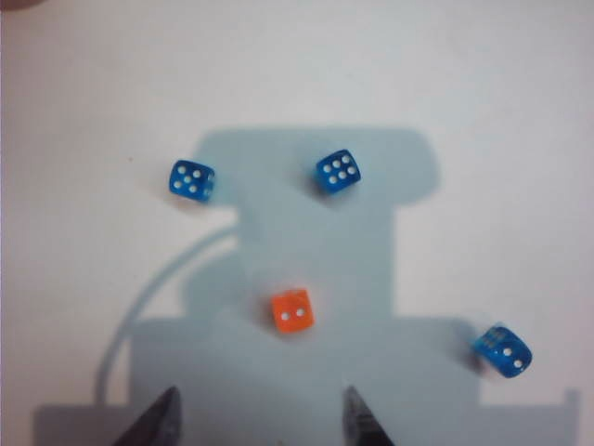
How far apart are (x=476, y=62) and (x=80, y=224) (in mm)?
148

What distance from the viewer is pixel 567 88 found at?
14.7cm

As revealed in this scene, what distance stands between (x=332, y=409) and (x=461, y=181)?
9.0cm

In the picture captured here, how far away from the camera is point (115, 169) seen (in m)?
0.146

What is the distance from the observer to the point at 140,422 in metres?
0.081

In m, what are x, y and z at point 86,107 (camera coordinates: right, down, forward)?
(-0.074, -0.039, 0.146)

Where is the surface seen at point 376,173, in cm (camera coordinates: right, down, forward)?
(2.6, -1.7, 14.6)

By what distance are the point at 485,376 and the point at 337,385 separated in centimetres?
5.1

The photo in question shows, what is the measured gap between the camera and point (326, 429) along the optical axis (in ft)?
0.477

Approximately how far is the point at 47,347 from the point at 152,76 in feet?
0.328

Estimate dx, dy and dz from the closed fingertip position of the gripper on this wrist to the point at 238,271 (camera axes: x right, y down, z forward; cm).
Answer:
(-1.3, -2.0, 5.0)

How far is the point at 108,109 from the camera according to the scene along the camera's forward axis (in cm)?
14.6

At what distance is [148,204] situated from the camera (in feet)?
0.478

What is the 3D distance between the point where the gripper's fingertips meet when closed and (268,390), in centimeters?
5.4

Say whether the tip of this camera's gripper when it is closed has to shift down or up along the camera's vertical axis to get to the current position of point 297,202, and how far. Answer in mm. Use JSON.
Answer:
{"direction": "up", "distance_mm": 44}

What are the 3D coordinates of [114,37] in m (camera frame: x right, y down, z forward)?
(-0.065, -0.064, 0.147)

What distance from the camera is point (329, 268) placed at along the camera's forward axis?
146 millimetres

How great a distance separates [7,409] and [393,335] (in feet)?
0.445

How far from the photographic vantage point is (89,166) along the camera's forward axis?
0.479ft

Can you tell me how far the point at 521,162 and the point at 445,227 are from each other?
3.5cm

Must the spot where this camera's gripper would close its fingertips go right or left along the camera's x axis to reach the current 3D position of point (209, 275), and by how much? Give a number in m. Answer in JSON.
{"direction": "left", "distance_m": 0.023}

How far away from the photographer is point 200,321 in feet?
0.477
